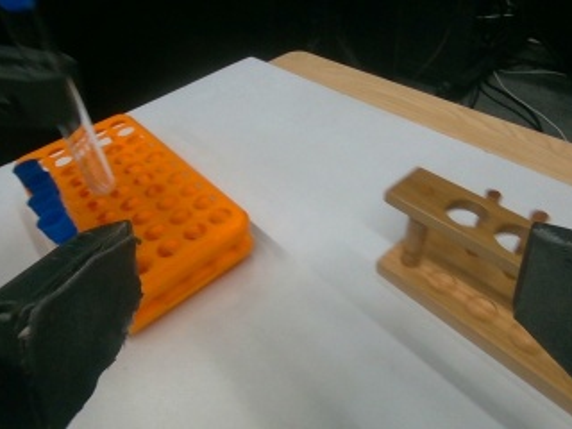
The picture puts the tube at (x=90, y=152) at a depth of 18.2 centimeters.
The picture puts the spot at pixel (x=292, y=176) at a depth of 39.9 centimeters.
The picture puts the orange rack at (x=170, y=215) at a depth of 30.3 centimeters.
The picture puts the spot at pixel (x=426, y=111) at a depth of 49.5 centimeters.
